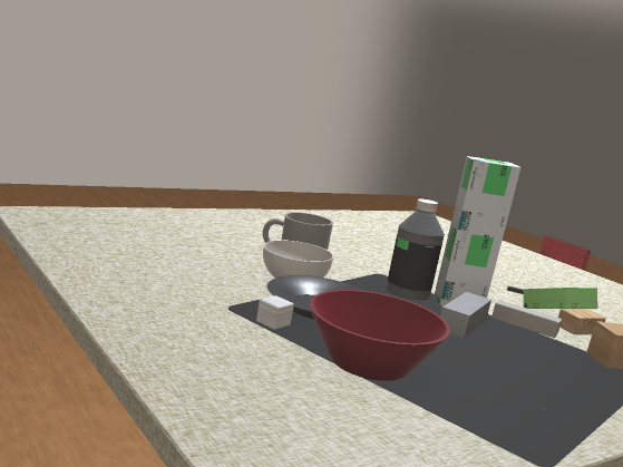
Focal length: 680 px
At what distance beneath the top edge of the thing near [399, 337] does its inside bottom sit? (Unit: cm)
5.7 centimetres

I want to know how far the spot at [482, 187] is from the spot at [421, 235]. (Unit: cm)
10.8 centimetres

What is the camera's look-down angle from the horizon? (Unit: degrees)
14°

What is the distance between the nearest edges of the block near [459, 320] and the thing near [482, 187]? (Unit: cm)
1.6 centimetres

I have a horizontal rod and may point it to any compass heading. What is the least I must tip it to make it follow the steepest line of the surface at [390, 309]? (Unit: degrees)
62°

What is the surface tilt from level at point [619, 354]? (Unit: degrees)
90°

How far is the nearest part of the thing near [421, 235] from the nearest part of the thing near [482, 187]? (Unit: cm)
0.7 centimetres

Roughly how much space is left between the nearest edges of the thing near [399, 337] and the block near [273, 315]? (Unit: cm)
5.0 centimetres

